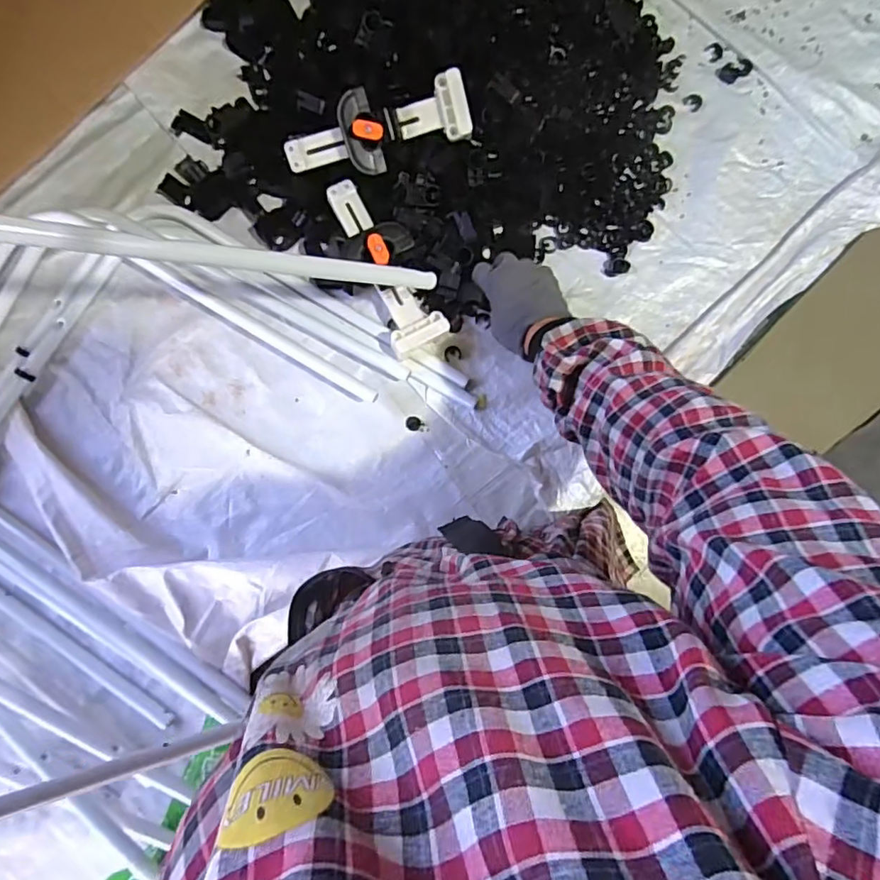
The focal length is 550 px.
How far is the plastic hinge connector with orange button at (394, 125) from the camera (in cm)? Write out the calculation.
Edge pixels: (283, 148), (469, 108)
Real size ~ 20.3 cm
Size in pixels = sqrt((469 - 283)**2 + (148 - 108)**2) = 190 px
Distance = focal length * real size / size in pixels = 550 * 20.3 / 190 = 58.8 cm
